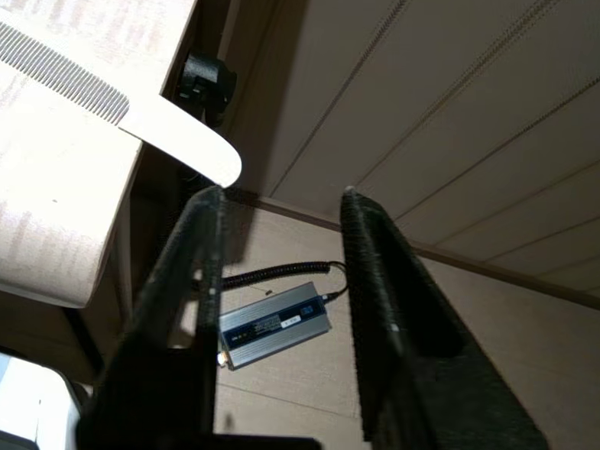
Operator: Tell me: pixel column 19, row 38 or pixel column 540, row 402, which is nearer the camera?
Robot: pixel column 19, row 38
Operator: depth of pixel column 592, row 422
Report lengths in metres. Leave out the unit.
Robot: 1.163
Operator: depth check: pixel column 446, row 253 vs pixel column 578, row 241, which is farther
Robot: pixel column 446, row 253
Operator: Judge whether pixel column 346, row 121 lies more than 1 meter away from the camera. (yes/no)
Robot: No.
Operator: how far away is pixel column 198, row 53 from the camera in this shot
Report lengths in metres. Leave out the unit.
Robot: 0.301
Operator: What's the spatial distance between pixel column 346, row 121 and pixel column 540, row 402 in metres? Leave out the unit.
Robot: 0.808
